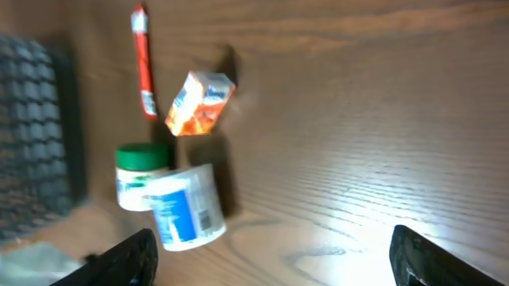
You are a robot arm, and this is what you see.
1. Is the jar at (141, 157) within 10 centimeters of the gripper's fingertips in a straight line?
no
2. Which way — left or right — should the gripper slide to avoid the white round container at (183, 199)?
right
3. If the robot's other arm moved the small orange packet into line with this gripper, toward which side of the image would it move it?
right
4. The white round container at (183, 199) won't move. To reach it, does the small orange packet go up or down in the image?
down
